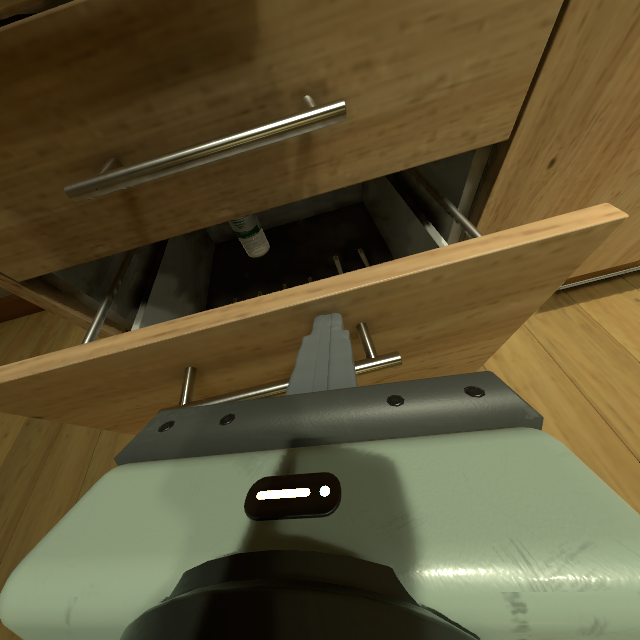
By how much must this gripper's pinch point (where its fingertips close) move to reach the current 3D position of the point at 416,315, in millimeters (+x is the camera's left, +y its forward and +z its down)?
(-78, 22, -10)

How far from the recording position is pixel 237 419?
0.070 meters

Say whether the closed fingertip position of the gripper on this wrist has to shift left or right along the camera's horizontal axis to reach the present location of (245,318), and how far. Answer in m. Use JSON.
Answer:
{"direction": "left", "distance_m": 0.062}

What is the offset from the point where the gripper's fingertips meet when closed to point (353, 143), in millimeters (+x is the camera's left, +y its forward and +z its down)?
(-21, 19, -162)

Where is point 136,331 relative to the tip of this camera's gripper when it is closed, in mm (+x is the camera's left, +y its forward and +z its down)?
(152, -3, 3)

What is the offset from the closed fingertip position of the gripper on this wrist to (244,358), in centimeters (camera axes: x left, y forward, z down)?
(7.8, 3.0, 2.9)

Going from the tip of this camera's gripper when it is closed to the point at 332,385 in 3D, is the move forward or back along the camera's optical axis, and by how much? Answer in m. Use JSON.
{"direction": "back", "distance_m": 0.092}

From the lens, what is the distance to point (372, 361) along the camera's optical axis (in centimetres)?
17.8

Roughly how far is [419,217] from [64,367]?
1.435 feet

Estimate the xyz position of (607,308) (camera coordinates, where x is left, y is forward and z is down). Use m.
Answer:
(-0.679, 0.549, -0.027)

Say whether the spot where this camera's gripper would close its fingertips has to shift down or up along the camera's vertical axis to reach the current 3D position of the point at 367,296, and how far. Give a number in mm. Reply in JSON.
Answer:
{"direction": "up", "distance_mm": 24}

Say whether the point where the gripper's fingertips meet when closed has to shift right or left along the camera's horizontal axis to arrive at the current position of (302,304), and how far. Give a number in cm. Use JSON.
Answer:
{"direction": "left", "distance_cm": 2.1}

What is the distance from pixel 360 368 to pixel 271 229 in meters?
0.599

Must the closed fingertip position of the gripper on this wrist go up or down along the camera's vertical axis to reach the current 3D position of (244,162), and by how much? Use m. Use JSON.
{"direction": "up", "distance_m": 0.143}

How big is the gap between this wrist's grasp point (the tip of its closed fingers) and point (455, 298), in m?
0.110

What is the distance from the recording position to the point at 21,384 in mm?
186

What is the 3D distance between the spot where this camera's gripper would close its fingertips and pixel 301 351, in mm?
61

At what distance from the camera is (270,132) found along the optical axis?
153 mm

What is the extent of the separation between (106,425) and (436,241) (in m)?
0.491

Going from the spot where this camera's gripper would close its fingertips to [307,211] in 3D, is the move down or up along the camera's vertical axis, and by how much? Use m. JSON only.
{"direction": "up", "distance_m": 0.310}
